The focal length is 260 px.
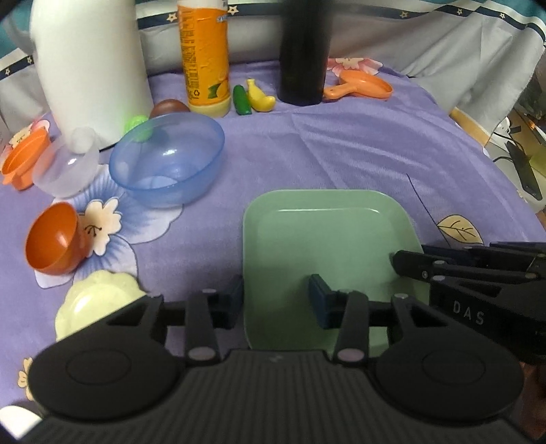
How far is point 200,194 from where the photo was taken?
8.18 inches

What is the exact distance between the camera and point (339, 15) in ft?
0.94

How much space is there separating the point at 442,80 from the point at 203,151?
547 millimetres

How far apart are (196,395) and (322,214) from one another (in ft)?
0.57

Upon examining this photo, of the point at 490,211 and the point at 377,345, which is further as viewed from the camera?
the point at 490,211

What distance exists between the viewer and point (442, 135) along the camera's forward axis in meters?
0.30

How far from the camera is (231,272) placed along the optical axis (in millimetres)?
179

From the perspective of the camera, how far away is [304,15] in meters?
0.22

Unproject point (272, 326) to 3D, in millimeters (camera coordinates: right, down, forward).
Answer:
(-2, 68, 152)

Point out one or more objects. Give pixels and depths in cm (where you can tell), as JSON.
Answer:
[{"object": "white flask", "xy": [92, 61], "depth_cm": 17.8}, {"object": "blue bowl", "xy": [167, 161], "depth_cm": 24.5}, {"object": "small orange bowl", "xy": [55, 239]}, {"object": "black bottle", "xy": [304, 51], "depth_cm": 26.4}, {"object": "green square plate", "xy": [328, 239], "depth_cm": 19.1}, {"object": "pale yellow scalloped dish", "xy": [96, 297], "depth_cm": 15.1}]

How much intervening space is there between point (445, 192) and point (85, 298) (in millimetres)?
362

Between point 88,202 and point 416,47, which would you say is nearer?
point 88,202

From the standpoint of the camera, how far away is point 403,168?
0.25 m

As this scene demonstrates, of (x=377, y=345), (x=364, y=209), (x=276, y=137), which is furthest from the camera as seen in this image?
(x=276, y=137)

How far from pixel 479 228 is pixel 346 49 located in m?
0.37

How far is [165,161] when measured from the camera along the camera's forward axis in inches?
9.65

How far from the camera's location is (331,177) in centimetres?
24.2

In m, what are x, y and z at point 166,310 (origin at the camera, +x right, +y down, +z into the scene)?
(-0.043, 0.036, 0.090)
